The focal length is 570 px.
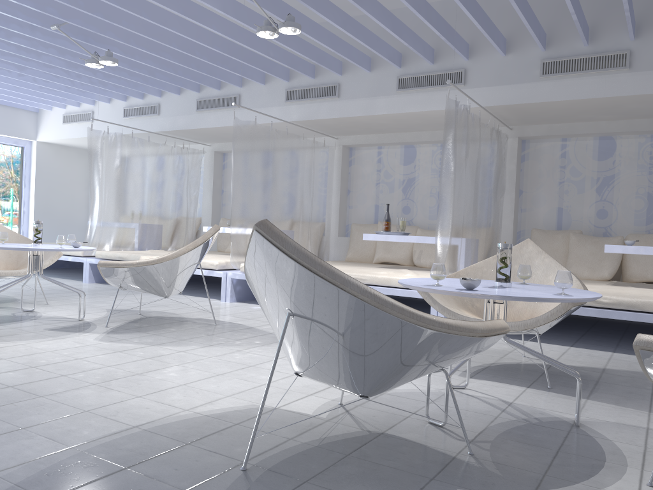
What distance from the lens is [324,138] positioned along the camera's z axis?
7071mm

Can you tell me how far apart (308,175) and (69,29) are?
2927mm

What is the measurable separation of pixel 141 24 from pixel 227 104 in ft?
6.30

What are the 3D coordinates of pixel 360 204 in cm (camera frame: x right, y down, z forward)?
(44, -53, 737)

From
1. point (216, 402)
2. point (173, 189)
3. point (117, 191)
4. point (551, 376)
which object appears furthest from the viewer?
point (173, 189)

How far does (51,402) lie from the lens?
2246 millimetres

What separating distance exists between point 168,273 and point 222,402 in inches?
70.8

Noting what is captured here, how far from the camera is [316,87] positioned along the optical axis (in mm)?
6292

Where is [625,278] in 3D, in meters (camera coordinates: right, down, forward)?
(2.90, 0.32, 5.48)

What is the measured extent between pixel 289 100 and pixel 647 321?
432 centimetres

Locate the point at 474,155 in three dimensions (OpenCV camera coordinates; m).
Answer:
(1.32, -0.79, 5.04)

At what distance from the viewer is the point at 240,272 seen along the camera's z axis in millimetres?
5737

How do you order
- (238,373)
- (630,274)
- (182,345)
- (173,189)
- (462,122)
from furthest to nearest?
(173,189) → (630,274) → (462,122) → (182,345) → (238,373)

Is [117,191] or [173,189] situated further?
[173,189]

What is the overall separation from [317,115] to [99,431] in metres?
4.87

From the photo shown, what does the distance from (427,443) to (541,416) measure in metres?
0.67

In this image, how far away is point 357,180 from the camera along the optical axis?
24.3 ft

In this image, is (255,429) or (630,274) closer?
(255,429)

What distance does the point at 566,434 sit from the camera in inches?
85.2

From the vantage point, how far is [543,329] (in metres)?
3.06

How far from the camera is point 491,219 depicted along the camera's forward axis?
224 inches

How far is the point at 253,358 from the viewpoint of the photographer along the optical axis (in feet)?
10.5
